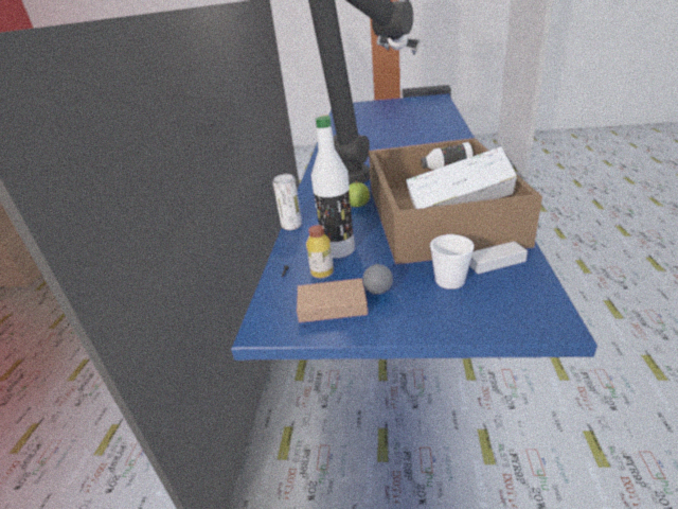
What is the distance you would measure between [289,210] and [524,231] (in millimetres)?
542

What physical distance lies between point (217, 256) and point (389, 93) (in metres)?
1.374

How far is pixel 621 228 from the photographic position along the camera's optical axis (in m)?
2.427

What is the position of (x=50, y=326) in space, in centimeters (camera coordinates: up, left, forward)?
(-36.9, 148.8, 219.2)

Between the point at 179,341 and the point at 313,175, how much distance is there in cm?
54.1

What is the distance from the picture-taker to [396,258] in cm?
90.4

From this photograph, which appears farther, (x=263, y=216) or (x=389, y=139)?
(x=263, y=216)

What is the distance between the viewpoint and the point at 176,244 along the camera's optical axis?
41.69 inches

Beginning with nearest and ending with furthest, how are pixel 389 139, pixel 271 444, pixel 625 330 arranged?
pixel 271 444
pixel 389 139
pixel 625 330

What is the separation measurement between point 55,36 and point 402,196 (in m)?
0.830

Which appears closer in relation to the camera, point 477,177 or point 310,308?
point 310,308

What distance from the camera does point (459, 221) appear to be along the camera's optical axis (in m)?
0.867

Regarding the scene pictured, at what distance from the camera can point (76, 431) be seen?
1616mm

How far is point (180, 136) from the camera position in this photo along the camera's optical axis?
3.615 feet

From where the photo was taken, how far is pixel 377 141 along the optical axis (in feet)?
5.358

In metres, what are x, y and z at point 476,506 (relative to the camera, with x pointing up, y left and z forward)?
(-0.736, -0.402, 1.244)

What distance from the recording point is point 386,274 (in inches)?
31.58
